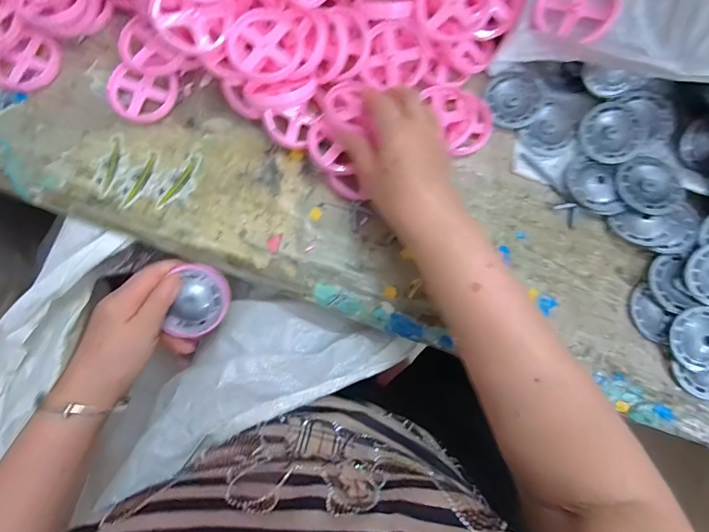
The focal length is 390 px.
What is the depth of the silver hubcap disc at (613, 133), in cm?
37.6
